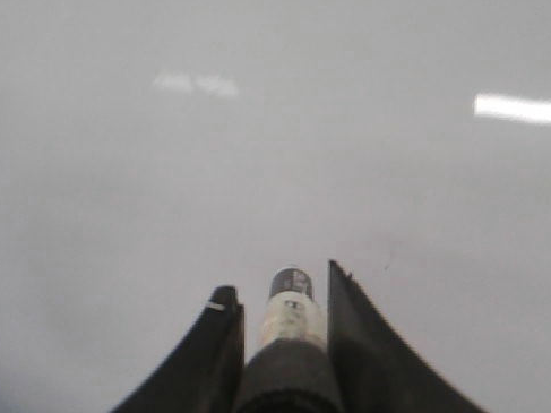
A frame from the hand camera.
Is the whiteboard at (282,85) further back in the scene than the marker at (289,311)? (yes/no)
Yes
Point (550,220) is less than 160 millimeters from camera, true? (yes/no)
No
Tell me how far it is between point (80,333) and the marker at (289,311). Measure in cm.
About 43 centimeters
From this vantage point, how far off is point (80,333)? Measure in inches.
About 19 inches
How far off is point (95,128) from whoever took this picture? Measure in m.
About 0.46 meters
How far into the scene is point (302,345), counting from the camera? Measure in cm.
About 9 centimeters
